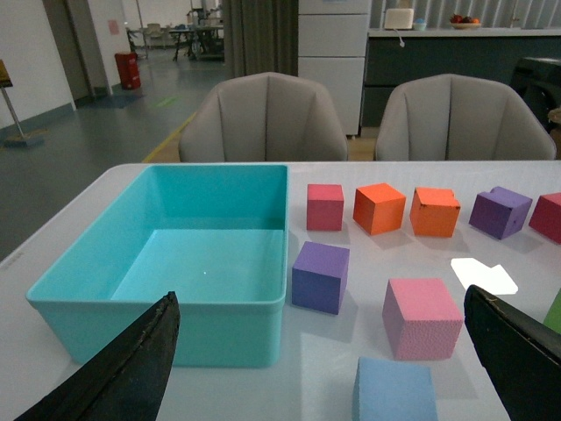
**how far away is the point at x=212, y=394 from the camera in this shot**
Close to 33.6 cm.

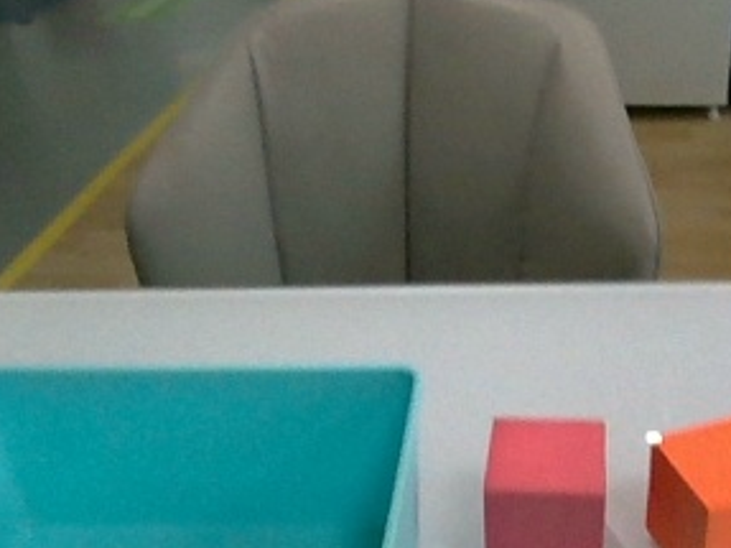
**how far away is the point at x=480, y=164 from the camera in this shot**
Close to 95.3 cm.

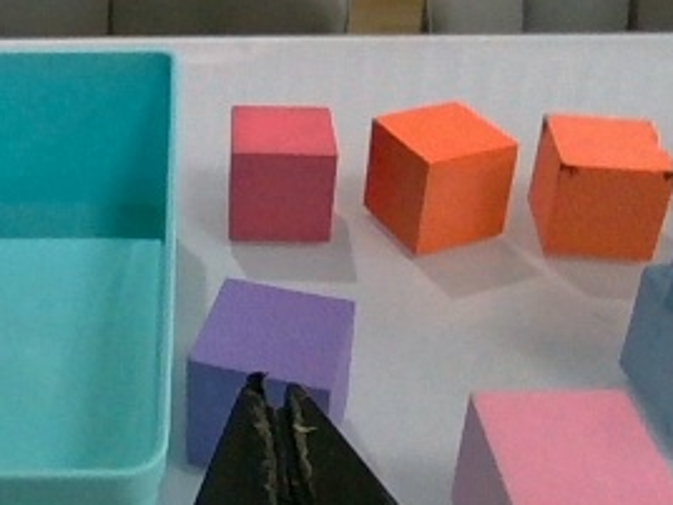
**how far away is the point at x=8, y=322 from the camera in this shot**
Close to 49.8 cm.

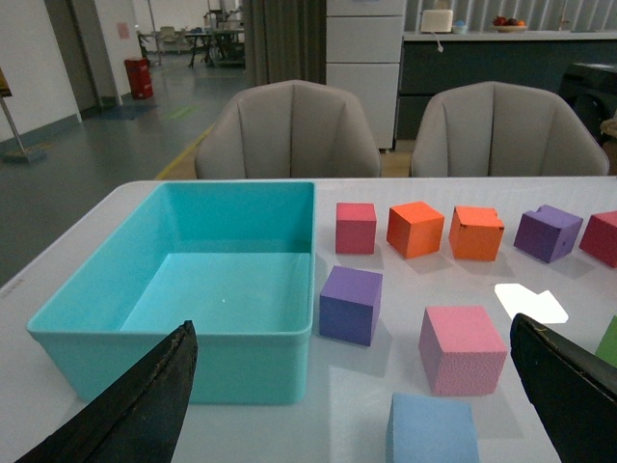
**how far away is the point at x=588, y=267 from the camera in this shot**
Close to 54.8 cm.

